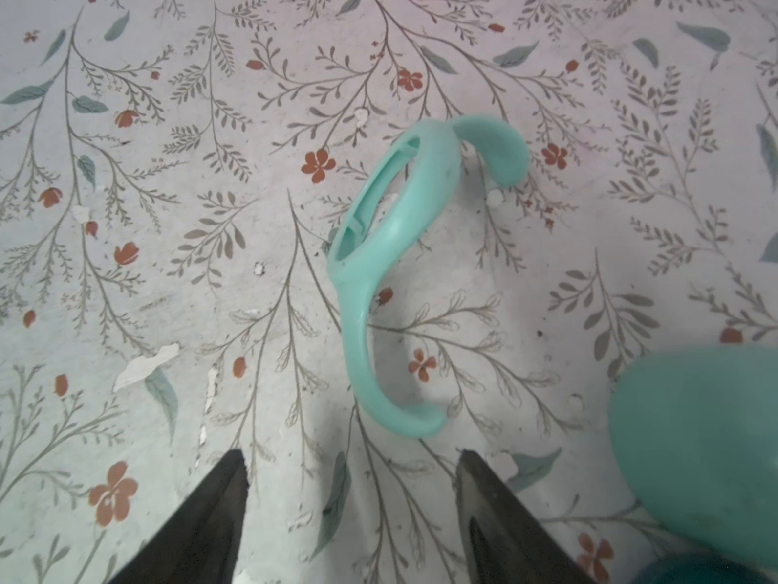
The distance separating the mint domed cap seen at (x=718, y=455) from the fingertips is 11.0 cm.
